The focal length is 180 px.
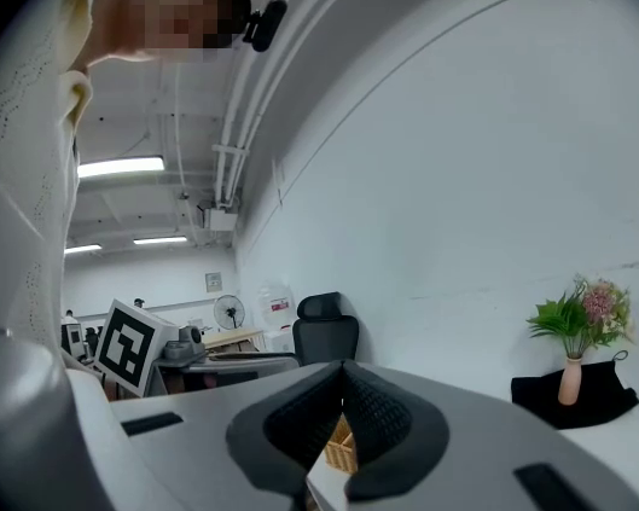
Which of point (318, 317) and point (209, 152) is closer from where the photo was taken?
point (318, 317)

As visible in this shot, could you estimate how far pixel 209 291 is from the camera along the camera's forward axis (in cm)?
444.6

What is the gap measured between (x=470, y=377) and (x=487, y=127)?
0.861 meters

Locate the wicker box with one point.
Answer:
(336,446)

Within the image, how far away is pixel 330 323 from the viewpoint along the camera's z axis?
100.7cm

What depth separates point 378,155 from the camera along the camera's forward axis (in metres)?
0.781

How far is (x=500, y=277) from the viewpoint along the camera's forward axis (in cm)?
38.2

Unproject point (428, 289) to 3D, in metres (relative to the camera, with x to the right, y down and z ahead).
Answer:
(0.405, 0.124, 0.598)

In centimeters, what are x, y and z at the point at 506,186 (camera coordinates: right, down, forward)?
(53.9, -22.1, 35.8)

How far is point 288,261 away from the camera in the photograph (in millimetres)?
1714

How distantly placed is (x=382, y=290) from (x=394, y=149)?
64.3cm

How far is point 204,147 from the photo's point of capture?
2.433 metres

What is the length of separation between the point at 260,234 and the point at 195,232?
8.396 ft

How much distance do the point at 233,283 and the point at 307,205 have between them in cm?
424.6

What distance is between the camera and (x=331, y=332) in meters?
0.984

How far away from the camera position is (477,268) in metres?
0.445

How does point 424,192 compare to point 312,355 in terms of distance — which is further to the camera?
point 312,355

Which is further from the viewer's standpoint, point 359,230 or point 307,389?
point 359,230
